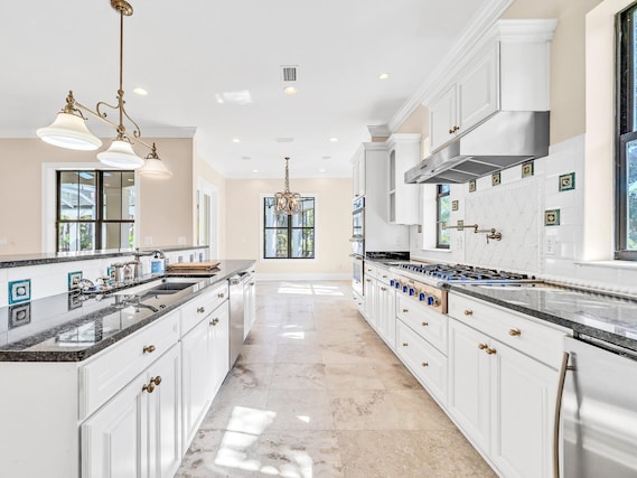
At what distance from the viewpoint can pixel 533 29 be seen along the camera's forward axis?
185cm

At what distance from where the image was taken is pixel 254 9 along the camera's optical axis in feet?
7.24

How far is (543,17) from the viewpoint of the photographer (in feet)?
6.34

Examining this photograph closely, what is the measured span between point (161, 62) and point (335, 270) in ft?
20.5

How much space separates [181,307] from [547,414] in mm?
1634

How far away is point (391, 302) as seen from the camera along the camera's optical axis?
2957 mm

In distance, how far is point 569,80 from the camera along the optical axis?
1.77 m

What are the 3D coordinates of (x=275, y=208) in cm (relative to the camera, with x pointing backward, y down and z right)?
(-658, -69, -99)

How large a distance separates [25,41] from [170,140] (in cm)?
218

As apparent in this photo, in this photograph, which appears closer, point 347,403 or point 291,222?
point 347,403

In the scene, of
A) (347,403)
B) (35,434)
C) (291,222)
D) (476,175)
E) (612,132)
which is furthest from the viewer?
(291,222)

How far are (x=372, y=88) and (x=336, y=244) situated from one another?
5.09 meters

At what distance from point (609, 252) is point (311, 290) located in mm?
5298

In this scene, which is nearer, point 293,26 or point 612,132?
point 612,132

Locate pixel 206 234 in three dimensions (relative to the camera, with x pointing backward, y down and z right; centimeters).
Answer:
(-689, -11, -272)

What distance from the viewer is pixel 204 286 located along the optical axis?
70.0 inches

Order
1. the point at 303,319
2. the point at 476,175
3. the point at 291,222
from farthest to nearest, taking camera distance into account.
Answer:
the point at 291,222
the point at 303,319
the point at 476,175

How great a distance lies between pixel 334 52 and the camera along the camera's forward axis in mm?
2739

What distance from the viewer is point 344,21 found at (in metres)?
2.36

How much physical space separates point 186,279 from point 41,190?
14.5ft

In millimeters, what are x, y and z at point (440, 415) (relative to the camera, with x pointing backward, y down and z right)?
(-2029, 1203, 821)

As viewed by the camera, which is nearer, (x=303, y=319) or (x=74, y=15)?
(x=74, y=15)

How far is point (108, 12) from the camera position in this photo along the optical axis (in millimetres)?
2183
